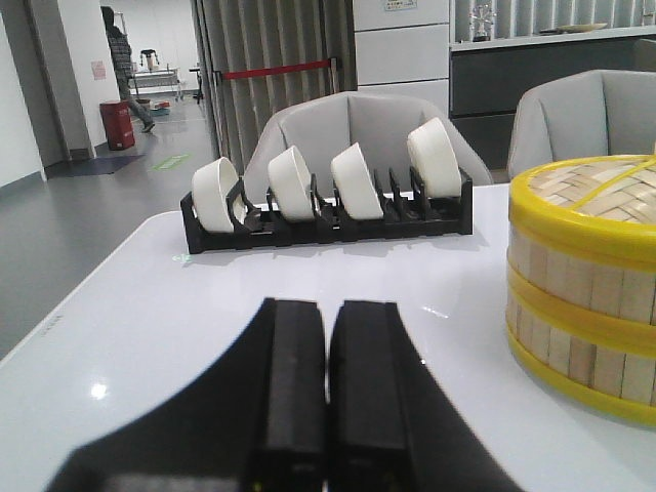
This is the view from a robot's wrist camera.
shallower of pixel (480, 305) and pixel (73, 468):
Pixel (73, 468).
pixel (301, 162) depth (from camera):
768 mm.
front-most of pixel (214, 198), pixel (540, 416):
Pixel (540, 416).
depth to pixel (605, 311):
342 mm.
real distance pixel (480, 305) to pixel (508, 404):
150 mm.
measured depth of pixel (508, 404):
383 mm.
